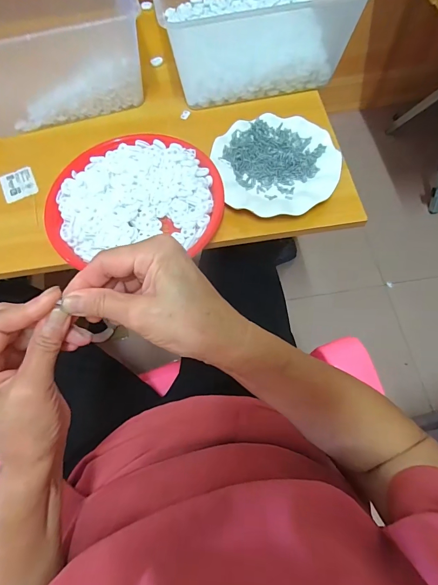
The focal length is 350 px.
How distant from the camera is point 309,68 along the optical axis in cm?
55.2

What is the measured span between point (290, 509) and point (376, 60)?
4.061 feet

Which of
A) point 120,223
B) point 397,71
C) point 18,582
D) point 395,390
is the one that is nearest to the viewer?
point 18,582

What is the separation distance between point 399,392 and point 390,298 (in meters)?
0.236

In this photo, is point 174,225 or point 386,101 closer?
point 174,225

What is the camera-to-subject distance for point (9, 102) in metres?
0.528

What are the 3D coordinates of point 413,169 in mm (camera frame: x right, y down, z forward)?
(594, -375, 1074)

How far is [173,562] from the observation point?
218 millimetres

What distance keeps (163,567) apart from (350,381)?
0.609 ft

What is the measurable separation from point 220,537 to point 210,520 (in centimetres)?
1.4

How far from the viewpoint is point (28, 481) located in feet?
0.763

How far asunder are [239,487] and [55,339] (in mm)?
170

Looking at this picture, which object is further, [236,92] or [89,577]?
[236,92]

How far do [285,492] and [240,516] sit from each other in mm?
35

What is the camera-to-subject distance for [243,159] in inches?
20.05

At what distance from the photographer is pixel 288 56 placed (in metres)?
0.582

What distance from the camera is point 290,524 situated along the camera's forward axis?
0.222 metres

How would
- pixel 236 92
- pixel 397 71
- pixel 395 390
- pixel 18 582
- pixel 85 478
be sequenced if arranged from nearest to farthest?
pixel 18 582, pixel 85 478, pixel 236 92, pixel 395 390, pixel 397 71

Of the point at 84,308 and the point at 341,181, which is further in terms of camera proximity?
the point at 341,181

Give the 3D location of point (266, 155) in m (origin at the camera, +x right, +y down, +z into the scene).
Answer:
(0.069, -0.199, 0.511)

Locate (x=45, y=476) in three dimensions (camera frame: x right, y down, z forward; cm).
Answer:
(-12.0, 12.7, 24.0)

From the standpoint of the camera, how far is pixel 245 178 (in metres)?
0.502

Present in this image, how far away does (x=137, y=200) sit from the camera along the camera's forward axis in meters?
0.470
